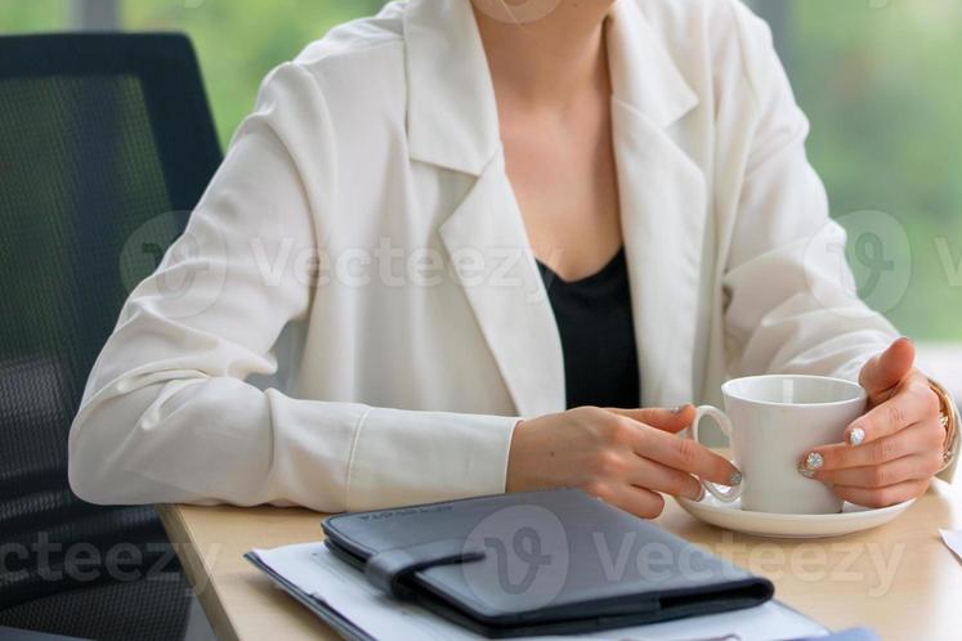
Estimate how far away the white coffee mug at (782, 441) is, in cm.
313.7
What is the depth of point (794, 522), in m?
3.117
